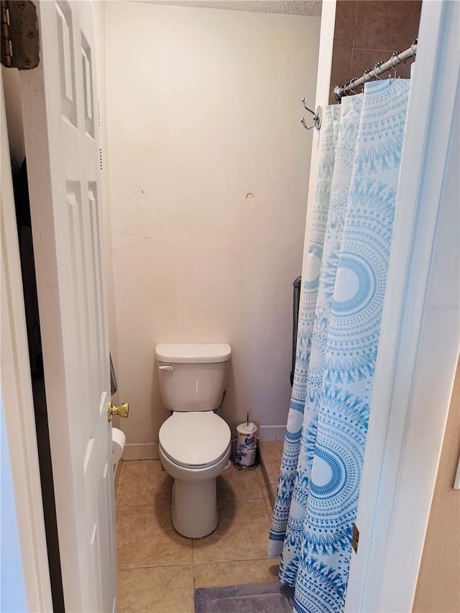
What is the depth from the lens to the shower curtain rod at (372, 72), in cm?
123.0
